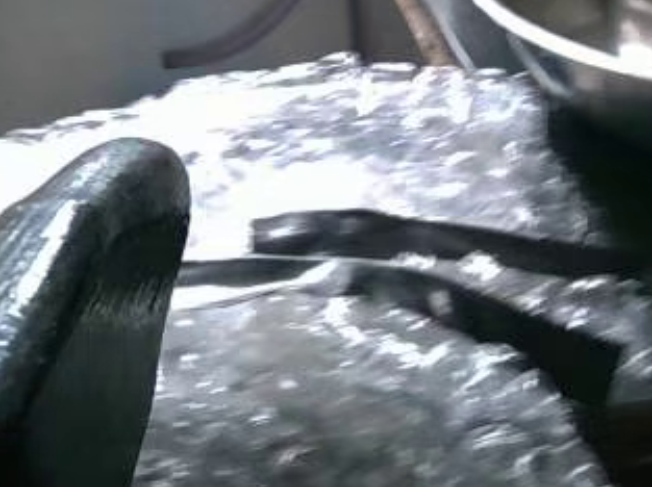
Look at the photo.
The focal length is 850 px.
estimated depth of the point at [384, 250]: 6 inches
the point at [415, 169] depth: 6 inches
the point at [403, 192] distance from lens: 6 inches
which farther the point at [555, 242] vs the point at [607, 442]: The point at [555, 242]
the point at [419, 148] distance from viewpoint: 6 inches
